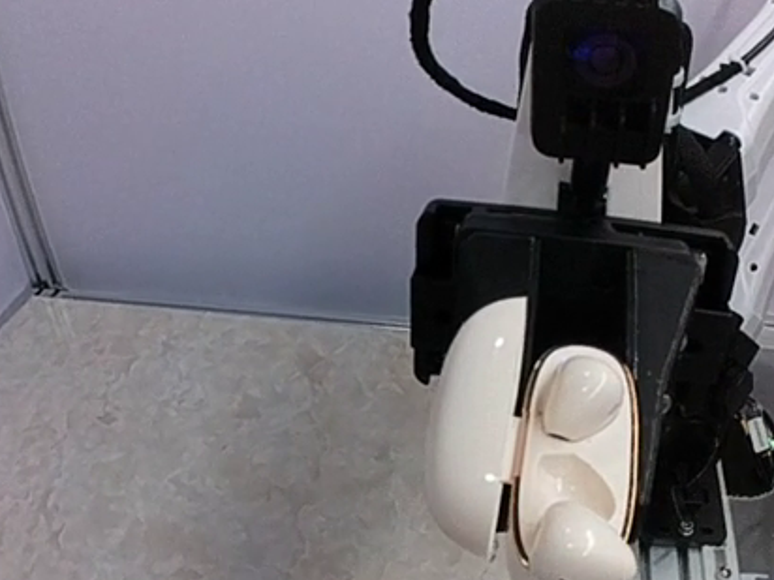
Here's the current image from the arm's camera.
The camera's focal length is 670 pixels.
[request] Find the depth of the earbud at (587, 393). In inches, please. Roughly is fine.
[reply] 5
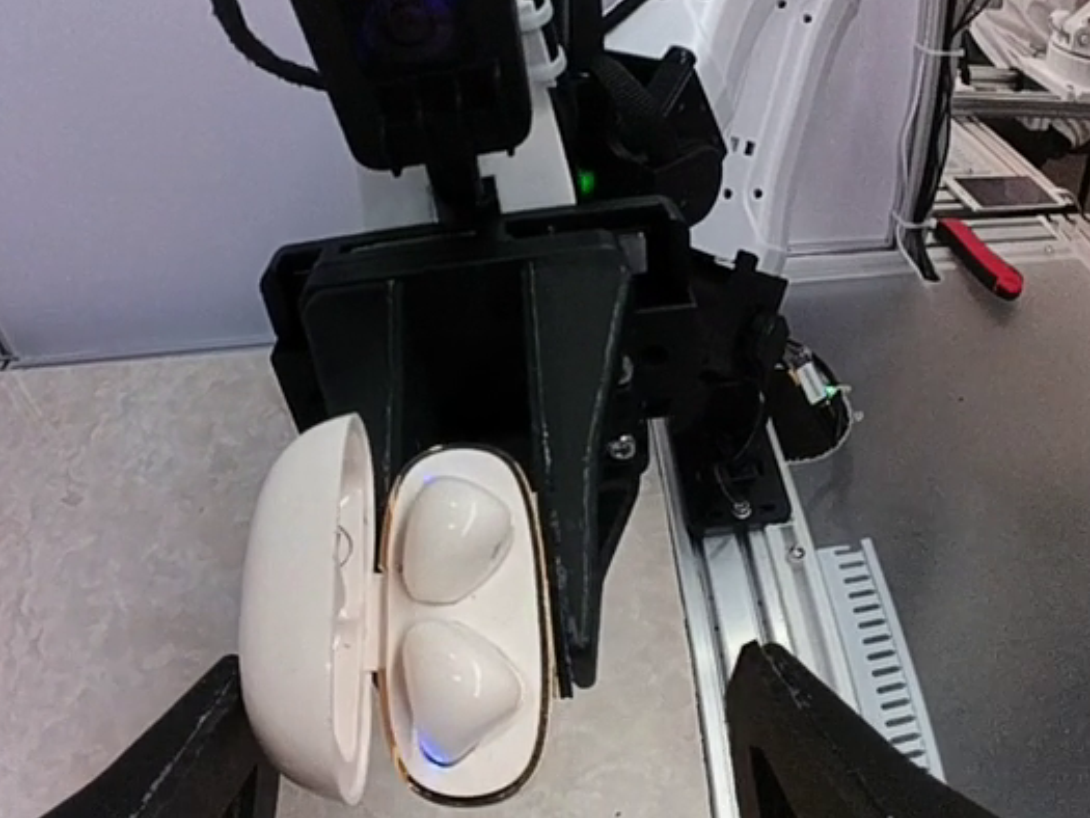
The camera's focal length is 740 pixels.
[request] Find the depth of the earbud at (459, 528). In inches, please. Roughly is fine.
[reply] 4
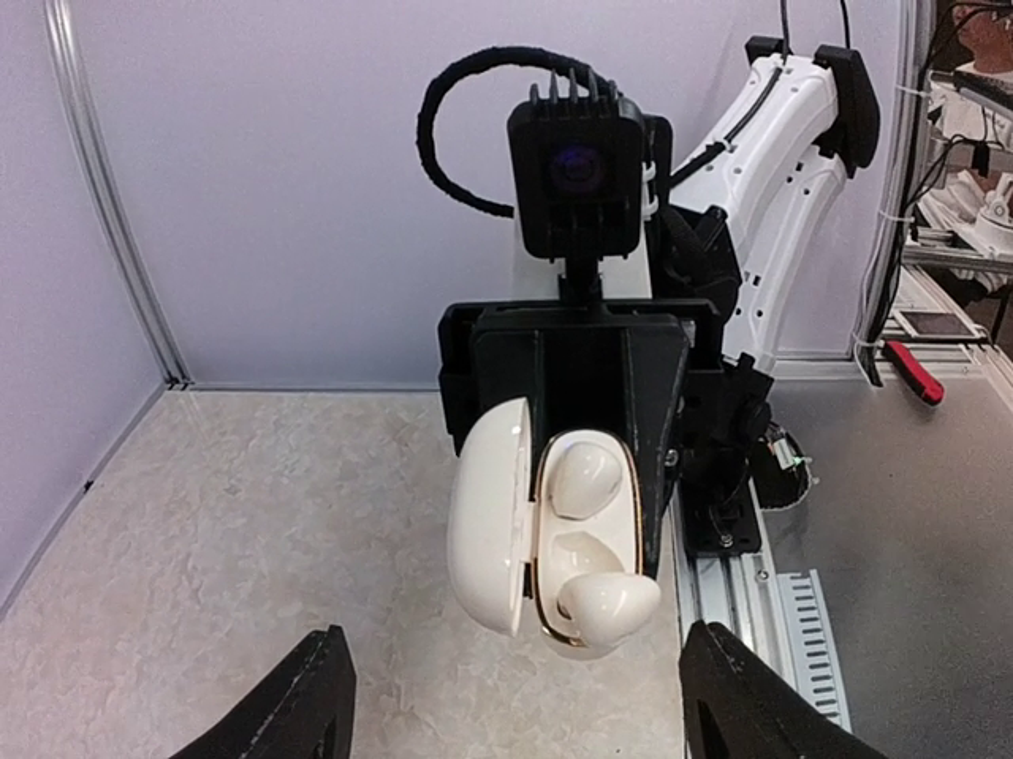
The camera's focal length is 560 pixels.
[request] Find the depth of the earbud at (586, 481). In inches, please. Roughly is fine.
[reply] 5
